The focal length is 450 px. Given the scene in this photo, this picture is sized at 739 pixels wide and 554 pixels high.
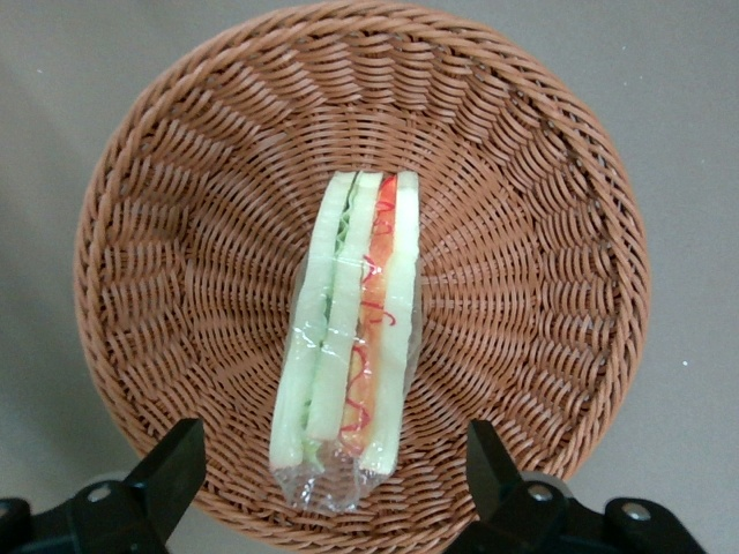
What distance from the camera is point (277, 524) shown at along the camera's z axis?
0.260 meters

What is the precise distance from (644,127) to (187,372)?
12.12 inches

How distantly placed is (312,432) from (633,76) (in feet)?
0.842

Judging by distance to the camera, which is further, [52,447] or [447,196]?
[52,447]

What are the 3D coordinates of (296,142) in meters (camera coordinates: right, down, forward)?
(-0.043, -0.079, 0.252)

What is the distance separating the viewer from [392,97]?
24.4cm

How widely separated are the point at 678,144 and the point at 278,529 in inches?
12.57

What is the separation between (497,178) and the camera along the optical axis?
0.834ft

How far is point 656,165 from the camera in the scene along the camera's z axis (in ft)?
0.855

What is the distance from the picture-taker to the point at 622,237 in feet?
0.708

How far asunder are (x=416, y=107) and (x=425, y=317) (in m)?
0.119

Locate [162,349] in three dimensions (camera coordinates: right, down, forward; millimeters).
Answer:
(-125, 39, 265)

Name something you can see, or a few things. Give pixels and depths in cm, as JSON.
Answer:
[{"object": "sandwich", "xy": [345, 359], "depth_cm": 17.6}]

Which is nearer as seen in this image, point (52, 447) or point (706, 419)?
point (706, 419)

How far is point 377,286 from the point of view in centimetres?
19.4

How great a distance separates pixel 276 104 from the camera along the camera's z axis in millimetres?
241

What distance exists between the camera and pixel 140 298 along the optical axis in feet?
0.837

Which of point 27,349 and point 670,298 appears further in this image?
point 27,349
